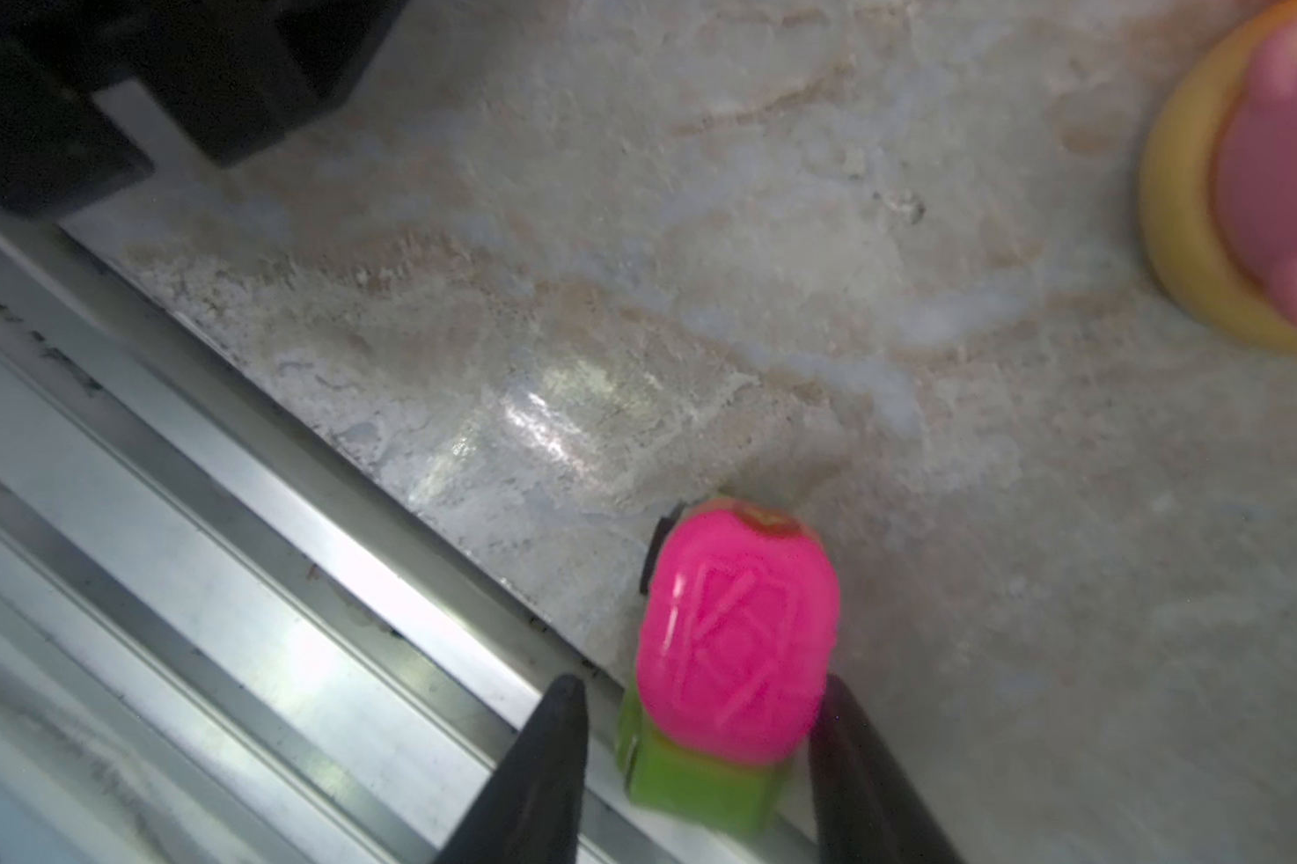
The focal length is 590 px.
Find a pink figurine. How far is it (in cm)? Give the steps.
Position in the image: (744, 596)
Edge pixels: (647, 611), (830, 652)
Apparent size = √((830 - 647)² + (652 - 611)²) = 188 px
Physical size ≈ 2.6 cm
Distance = focal length × physical size / apparent size = 590 × 2.6 / 188 = 8.2 cm
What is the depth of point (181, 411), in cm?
11.8
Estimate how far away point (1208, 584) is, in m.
0.101
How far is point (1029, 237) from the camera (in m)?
0.100
